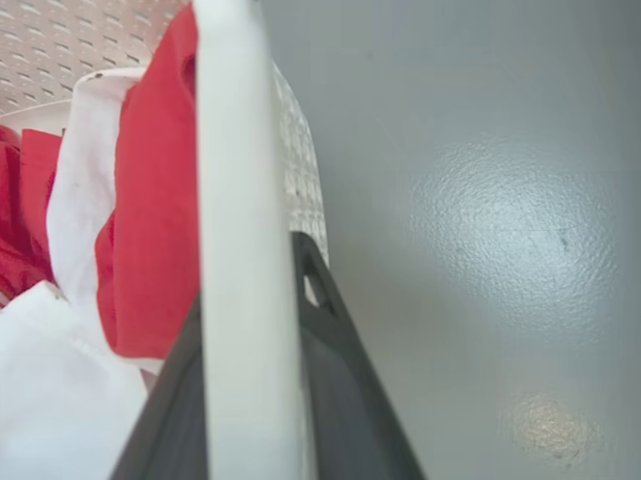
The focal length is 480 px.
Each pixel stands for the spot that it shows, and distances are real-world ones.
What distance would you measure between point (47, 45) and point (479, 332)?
0.24 m

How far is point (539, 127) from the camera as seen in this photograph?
249mm

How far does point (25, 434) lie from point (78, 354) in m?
0.04

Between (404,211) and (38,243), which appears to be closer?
(38,243)

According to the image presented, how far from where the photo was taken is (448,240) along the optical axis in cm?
25.6

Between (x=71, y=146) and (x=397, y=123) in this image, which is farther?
(x=397, y=123)

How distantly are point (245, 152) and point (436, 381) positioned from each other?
0.22m

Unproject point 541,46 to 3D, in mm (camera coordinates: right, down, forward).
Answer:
(111, -98, 249)

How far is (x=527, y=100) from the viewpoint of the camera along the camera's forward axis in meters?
0.25

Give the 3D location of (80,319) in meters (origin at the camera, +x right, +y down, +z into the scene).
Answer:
(-0.085, 0.029, 0.160)

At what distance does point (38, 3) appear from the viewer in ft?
0.49

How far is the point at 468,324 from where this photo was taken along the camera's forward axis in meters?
0.26

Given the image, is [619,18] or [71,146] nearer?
[71,146]

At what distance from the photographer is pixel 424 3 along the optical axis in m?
0.26

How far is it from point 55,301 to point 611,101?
0.862 feet

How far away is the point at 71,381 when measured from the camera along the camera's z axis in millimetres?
162

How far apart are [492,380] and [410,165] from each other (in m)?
0.11

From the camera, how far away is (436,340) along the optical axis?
10.09 inches

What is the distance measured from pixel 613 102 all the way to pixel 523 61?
0.148 feet

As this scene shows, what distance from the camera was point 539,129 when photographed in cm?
24.9

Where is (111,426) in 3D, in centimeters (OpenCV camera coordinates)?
(-7.5, 6.8, 16.5)
